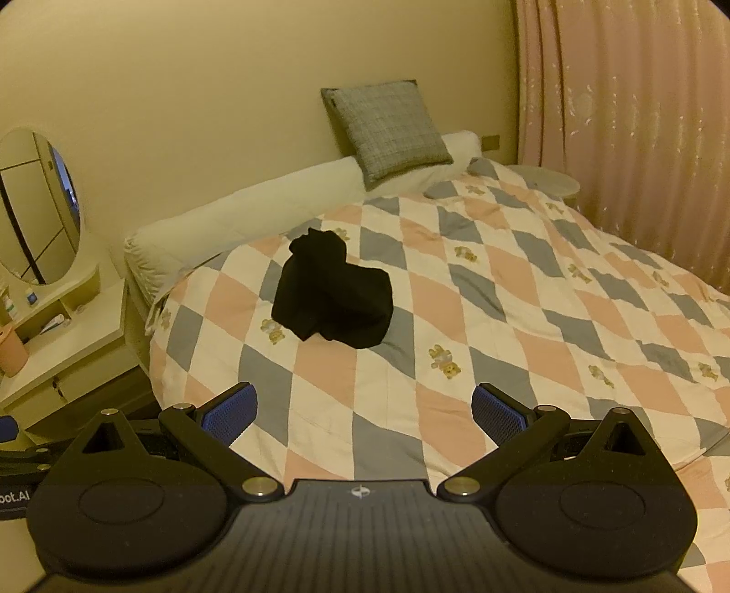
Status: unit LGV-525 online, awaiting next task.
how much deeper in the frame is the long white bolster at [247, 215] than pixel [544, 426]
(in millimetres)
926 mm
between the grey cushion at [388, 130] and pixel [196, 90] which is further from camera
the grey cushion at [388, 130]
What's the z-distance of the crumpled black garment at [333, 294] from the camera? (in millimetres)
644 mm
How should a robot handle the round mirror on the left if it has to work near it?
It should move slowly and avoid knocking or pressing on the mirror, since the glass could crack.
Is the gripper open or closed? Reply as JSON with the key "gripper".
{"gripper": "open"}
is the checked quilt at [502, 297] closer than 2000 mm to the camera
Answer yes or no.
yes
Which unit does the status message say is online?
The status message says unit LGV-525 is online.
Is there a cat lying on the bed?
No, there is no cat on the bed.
